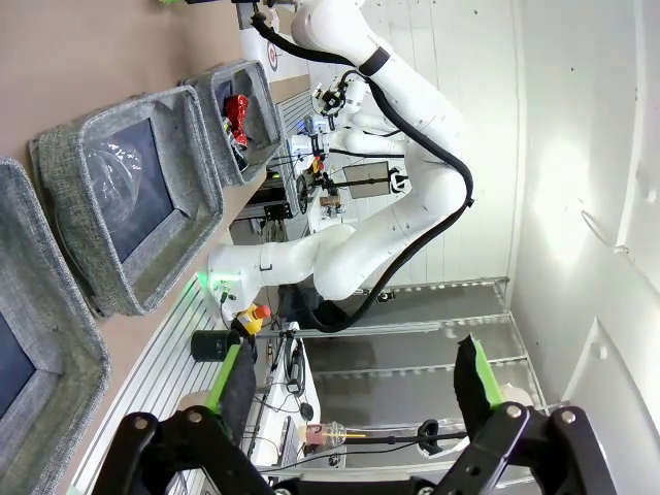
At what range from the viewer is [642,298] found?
1.769m

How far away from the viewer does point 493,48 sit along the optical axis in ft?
9.925

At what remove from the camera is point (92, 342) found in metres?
0.284

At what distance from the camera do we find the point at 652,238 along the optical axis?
167.8cm

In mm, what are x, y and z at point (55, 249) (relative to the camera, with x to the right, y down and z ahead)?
(-221, -3, 238)

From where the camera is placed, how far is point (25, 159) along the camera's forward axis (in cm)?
27.4

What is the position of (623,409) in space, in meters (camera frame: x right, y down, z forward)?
(2.018, 1.098, 1.875)

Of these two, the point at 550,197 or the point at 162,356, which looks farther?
the point at 550,197

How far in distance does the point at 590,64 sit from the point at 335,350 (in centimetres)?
356.9

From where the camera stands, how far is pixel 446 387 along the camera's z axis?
331.4cm

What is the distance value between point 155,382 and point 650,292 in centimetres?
252.5

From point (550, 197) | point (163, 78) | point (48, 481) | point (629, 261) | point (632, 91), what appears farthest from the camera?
point (550, 197)

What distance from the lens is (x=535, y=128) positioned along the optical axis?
10.312 feet

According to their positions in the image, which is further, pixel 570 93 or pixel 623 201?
pixel 570 93

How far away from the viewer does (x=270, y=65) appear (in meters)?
1.729

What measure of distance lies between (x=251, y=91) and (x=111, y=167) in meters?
0.525

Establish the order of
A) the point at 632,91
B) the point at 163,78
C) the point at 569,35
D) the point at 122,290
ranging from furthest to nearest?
the point at 569,35 > the point at 632,91 > the point at 163,78 > the point at 122,290

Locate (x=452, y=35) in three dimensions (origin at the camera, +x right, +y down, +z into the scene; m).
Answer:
(1.123, -2.069, 3.030)

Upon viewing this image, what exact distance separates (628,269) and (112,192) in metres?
2.718

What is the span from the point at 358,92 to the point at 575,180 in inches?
79.18

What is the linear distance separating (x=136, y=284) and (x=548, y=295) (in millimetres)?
3611

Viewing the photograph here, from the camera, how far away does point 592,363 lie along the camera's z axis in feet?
7.737
